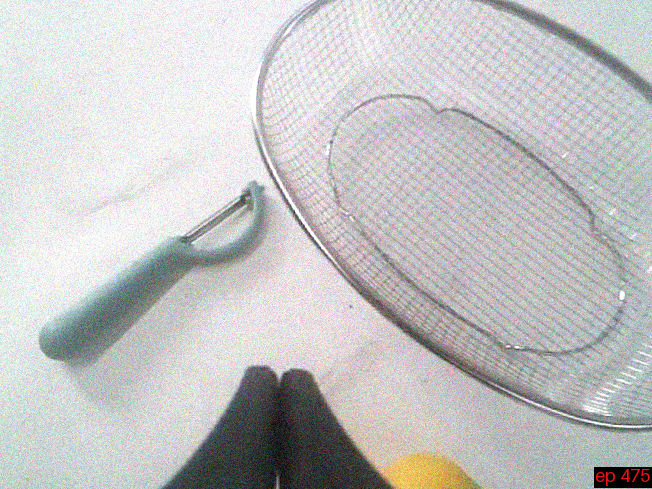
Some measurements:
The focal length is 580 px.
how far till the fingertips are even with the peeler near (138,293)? The peeler near (138,293): 22.2 cm.
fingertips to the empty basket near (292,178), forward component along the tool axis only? Roughly 23.5 cm ahead of the tips.
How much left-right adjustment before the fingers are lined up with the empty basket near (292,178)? Close to 1.0 cm to the right.
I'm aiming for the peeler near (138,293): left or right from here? Left, I think.
